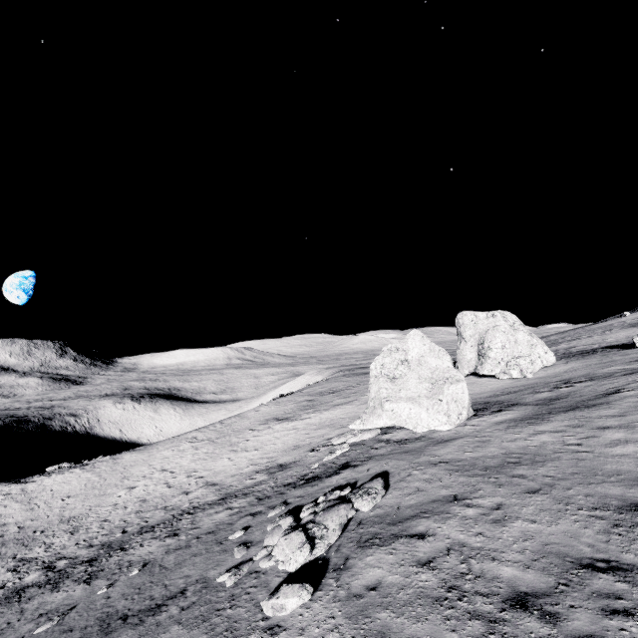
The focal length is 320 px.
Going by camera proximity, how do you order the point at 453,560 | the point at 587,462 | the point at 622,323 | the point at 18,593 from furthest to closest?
the point at 622,323 > the point at 18,593 > the point at 587,462 > the point at 453,560

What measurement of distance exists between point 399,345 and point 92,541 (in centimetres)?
2443

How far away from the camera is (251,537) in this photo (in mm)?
12594

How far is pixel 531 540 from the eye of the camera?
745 cm

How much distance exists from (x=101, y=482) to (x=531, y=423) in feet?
130

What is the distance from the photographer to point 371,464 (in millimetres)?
15727

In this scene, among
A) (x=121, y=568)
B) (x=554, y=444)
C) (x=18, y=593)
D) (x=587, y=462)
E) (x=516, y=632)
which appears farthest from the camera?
(x=18, y=593)

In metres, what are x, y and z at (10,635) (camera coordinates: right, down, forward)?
(-11.85, 12.15, 12.25)

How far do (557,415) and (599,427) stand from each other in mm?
2140

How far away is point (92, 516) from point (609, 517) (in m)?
33.4

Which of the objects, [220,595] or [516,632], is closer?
[516,632]

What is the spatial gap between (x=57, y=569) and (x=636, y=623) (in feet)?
83.8

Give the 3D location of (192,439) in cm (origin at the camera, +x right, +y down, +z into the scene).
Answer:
(-1602, 1526, 4053)

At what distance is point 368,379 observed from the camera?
162ft

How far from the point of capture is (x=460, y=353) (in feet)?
99.6

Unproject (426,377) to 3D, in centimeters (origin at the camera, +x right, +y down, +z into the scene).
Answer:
(687, 374, 2044)

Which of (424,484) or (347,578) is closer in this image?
(347,578)

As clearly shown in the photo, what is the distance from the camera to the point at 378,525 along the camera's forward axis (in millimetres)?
9977

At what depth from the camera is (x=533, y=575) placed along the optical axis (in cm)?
652

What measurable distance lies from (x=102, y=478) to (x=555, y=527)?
41.7m

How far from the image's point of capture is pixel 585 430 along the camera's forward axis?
41.3 ft

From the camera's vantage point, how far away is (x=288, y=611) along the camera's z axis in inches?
287

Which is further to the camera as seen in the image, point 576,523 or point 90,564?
point 90,564
